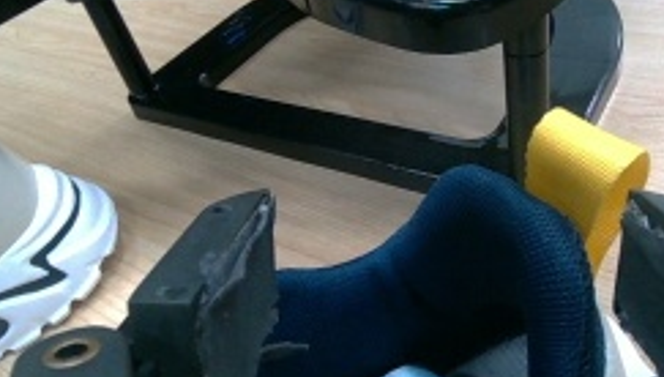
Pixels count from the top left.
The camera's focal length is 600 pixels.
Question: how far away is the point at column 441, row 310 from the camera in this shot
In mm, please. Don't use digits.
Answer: One hundred fifty millimetres.

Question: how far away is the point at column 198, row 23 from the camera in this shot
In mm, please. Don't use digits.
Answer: Four hundred sixty-nine millimetres.

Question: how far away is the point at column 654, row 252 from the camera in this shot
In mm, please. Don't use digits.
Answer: Eighty-three millimetres.

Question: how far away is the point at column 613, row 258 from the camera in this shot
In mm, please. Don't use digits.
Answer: Two hundred twenty millimetres.

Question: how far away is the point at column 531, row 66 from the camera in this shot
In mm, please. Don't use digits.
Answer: Two hundred four millimetres.

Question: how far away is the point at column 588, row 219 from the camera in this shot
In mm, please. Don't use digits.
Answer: One hundred nine millimetres.

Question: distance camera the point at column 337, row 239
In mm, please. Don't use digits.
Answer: Two hundred sixty-six millimetres.

